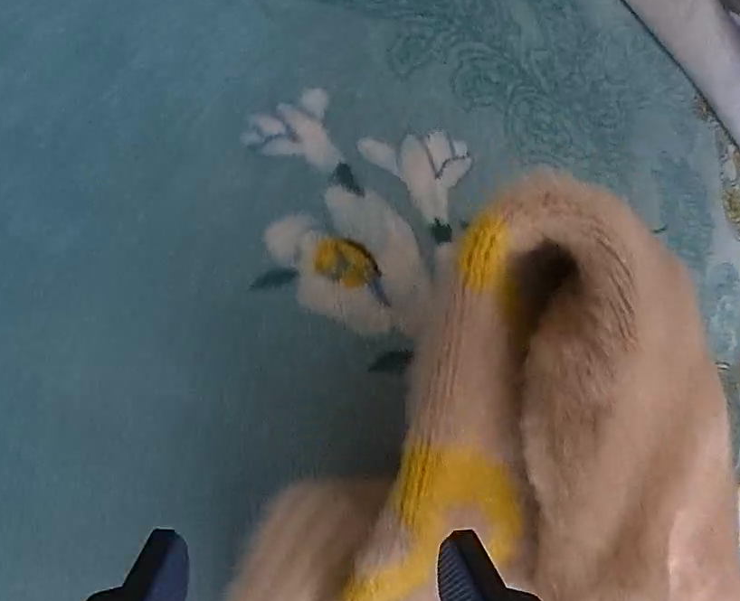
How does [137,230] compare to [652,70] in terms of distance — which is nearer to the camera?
[137,230]

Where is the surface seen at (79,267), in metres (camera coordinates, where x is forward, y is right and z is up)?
(0.138, -0.079, 0.011)

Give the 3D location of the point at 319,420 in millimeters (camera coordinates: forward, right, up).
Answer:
(176, -16, -39)

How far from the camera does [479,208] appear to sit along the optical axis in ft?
0.69

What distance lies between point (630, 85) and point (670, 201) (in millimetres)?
69

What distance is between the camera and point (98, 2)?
136 mm

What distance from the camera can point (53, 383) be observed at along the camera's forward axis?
5.27 inches

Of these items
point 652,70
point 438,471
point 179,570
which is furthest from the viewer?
point 652,70

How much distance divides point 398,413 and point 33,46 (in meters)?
0.17

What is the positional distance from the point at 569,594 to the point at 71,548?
0.16 metres

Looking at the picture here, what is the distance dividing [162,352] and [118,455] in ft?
0.11

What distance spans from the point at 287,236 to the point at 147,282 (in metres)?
0.04

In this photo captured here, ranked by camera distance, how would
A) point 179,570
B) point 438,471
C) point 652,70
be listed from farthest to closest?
point 652,70, point 438,471, point 179,570

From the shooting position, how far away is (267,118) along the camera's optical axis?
0.541 feet

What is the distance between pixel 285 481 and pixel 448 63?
0.535 feet

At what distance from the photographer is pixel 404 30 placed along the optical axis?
0.622ft

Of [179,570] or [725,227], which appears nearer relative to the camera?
[179,570]

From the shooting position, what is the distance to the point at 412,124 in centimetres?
19.2

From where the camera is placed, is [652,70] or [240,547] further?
[652,70]

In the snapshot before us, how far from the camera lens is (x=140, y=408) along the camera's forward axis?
0.15 m

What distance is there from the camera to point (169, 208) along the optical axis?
151 millimetres

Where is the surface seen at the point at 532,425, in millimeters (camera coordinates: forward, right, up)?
(149, 46, -34)

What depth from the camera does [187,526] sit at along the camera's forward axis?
0.505ft
